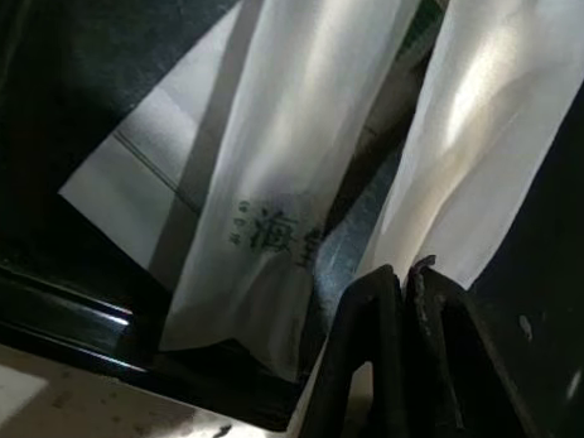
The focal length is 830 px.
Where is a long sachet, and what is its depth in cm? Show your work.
Position in the image: (498, 125)
Opposite edges: (431, 65), (559, 126)
Apparent size = √((559 - 431)² + (126 - 65)²) = 142 px
Actual size ≈ 2.9 cm
Depth = focal length · actual size / apparent size = 830 · 2.9 / 142 = 17.0 cm
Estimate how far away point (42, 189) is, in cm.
18.2
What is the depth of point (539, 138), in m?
0.168
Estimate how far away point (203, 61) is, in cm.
18.6
